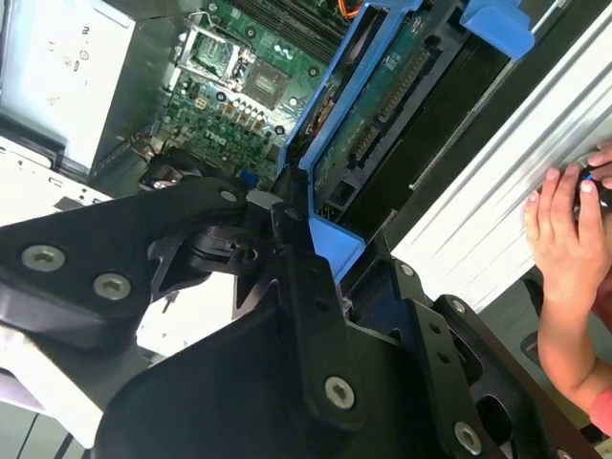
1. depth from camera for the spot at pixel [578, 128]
About 444 millimeters.
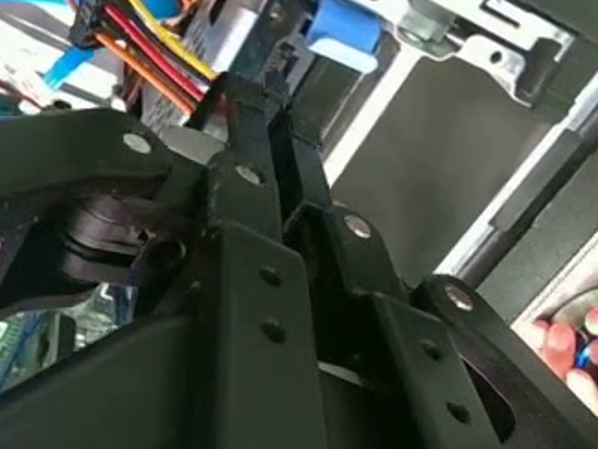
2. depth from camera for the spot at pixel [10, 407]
About 66 millimeters.
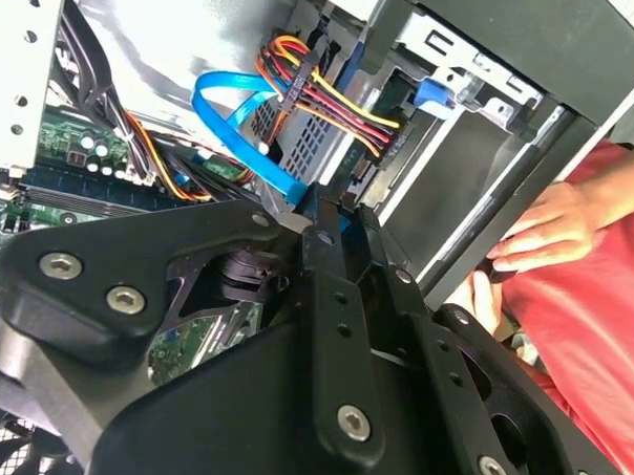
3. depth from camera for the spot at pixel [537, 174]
About 206 millimeters.
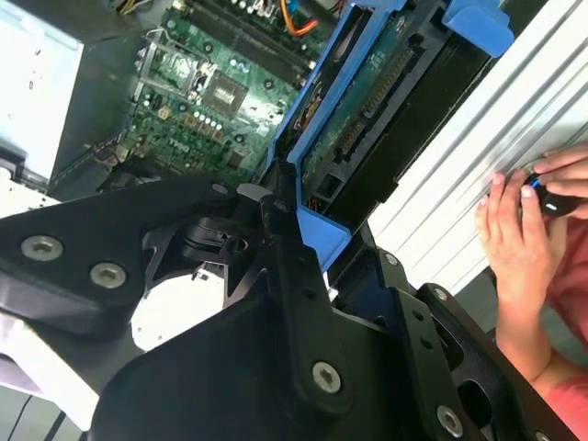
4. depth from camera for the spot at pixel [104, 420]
About 50 millimeters.
